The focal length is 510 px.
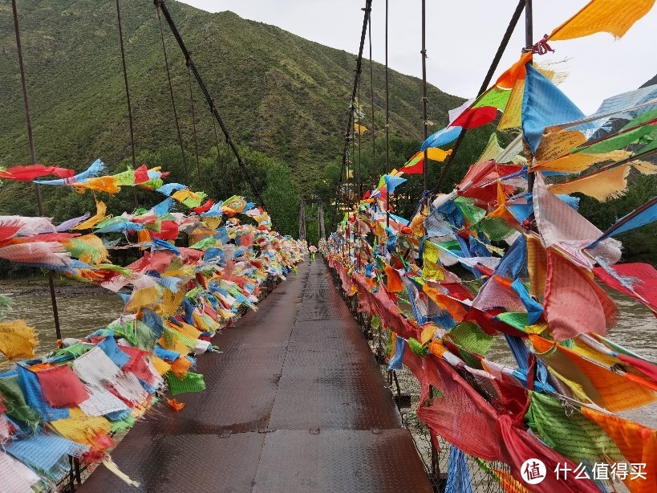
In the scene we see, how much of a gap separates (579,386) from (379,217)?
358cm

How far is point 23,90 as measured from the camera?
2359mm

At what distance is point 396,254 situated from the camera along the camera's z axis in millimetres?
3766

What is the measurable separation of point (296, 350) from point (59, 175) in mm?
3360

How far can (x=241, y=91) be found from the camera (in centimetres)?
5791

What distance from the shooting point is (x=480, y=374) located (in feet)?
5.15

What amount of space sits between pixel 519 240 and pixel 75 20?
218ft

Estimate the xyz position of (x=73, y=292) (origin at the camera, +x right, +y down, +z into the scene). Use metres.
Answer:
(-13.44, 2.43, 26.78)

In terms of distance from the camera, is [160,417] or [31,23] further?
[31,23]

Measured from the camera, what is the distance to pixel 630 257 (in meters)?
12.1

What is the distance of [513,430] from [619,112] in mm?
836

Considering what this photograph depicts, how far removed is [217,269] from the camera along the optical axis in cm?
466

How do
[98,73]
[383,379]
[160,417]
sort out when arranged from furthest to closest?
[98,73] > [383,379] > [160,417]

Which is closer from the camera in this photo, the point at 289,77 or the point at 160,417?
the point at 160,417

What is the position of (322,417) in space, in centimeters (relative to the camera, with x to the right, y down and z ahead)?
(-4, 102, 305)

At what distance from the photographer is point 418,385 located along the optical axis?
5770mm

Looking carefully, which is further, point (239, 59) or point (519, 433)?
point (239, 59)

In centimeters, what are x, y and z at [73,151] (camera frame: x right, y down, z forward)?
(-1658, -618, 3303)

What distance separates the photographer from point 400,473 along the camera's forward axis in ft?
7.61

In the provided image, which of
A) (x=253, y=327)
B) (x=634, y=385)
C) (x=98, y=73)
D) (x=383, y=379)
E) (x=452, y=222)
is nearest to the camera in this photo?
(x=634, y=385)

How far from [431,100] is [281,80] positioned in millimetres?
20543

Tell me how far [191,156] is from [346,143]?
2163 centimetres

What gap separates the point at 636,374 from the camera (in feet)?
3.74
